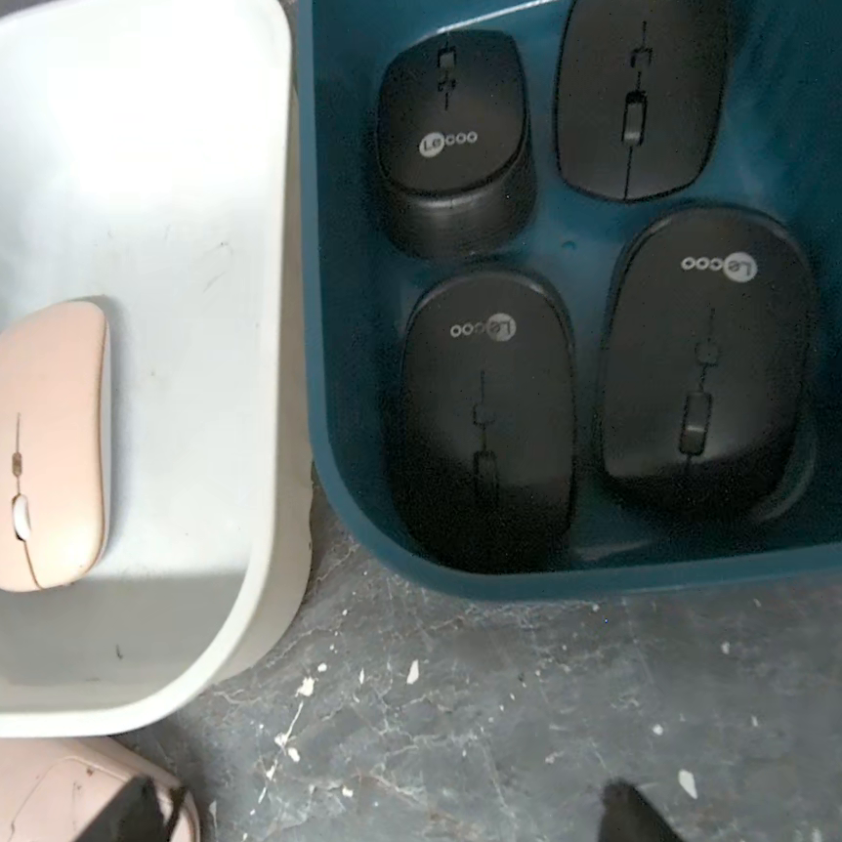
**Question:** checking depth order, the white bin or the gripped black mouse near column 711, row 295 nearer the camera?
**Answer:** Closer: the gripped black mouse

**Question:** What is the longest dimension of the gripped black mouse near column 711, row 295?
**Answer:** Probably 88 mm.

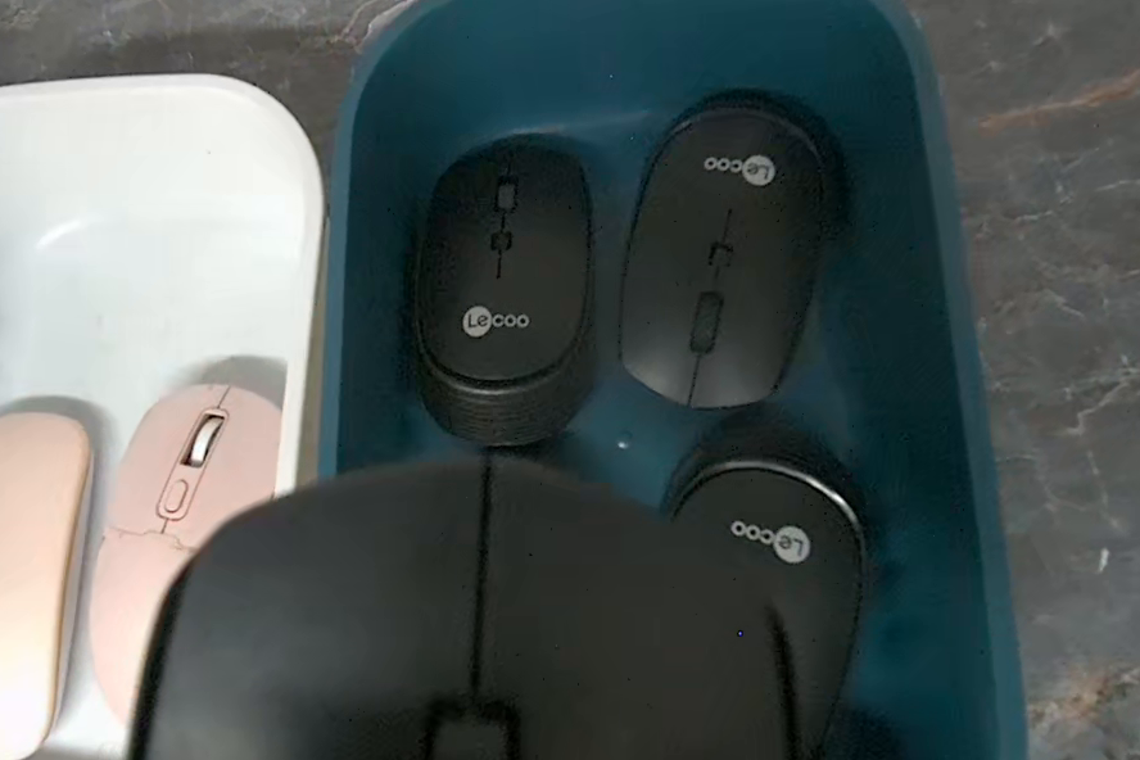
**Question:** checking depth order, the black mouse near column 733, row 216 or the white bin nearer the camera?
**Answer:** Closer: the black mouse

**Question:** What is the longest dimension of the black mouse near column 733, row 216?
**Answer:** Probably 91 mm.

